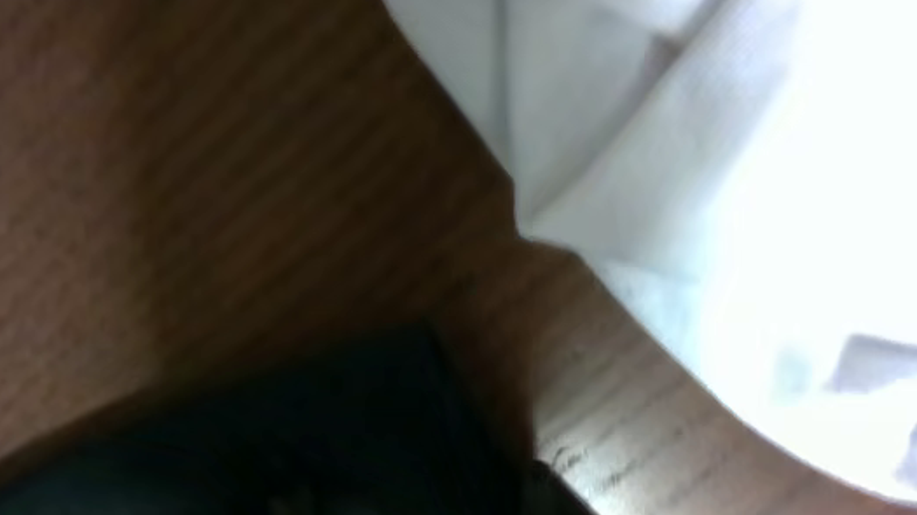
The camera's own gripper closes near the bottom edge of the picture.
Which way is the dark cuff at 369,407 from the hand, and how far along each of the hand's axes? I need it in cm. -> 0.7 centimeters left, 1.6 centimeters up, 0.6 centimeters forward
